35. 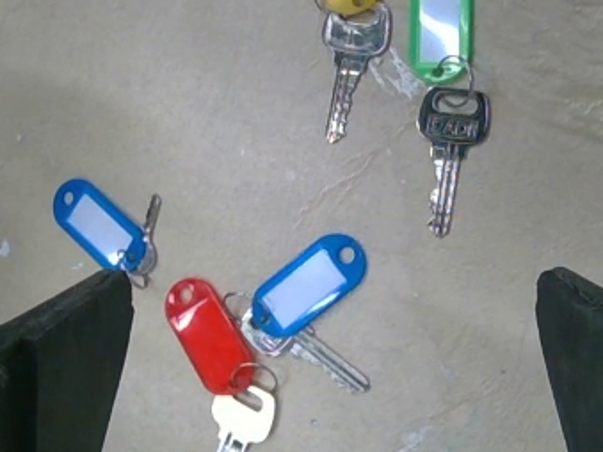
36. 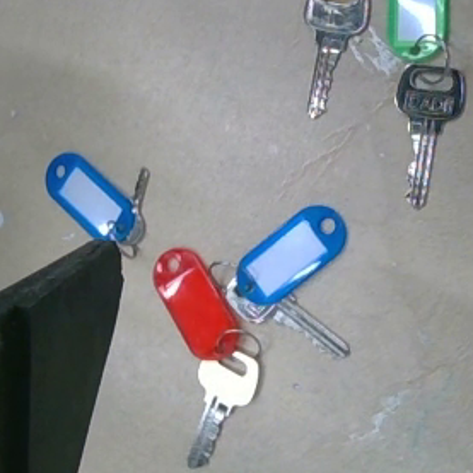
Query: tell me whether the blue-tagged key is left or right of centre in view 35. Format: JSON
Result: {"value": "left"}
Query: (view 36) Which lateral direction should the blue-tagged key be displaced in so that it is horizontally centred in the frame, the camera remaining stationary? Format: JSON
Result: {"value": "right"}
